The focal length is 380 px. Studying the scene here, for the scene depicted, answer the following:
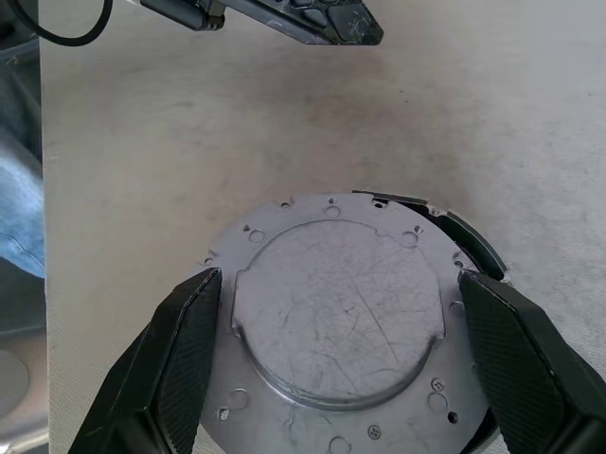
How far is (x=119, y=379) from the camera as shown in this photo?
2.57 inches

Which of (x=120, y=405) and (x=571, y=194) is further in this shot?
(x=571, y=194)

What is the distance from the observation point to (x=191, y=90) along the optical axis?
0.236 m

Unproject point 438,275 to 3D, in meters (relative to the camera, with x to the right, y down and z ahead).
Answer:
(0.039, 0.014, 0.102)

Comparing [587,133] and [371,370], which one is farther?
[587,133]

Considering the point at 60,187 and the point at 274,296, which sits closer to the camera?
the point at 274,296

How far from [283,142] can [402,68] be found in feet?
0.283

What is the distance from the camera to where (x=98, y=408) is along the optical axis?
0.061m

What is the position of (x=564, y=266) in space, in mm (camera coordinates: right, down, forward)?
(99, 15, 137)

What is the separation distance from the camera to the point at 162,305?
0.082 meters

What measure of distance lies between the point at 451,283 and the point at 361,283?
0.081 feet

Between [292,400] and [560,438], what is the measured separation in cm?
5.1

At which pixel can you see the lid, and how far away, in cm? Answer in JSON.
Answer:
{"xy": [342, 302], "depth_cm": 9.7}

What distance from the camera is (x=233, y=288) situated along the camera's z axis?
0.337ft

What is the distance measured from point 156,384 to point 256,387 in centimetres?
3.0

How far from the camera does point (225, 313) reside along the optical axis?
9.9 cm

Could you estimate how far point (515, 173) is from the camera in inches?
6.47

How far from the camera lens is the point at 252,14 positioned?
0.497 feet
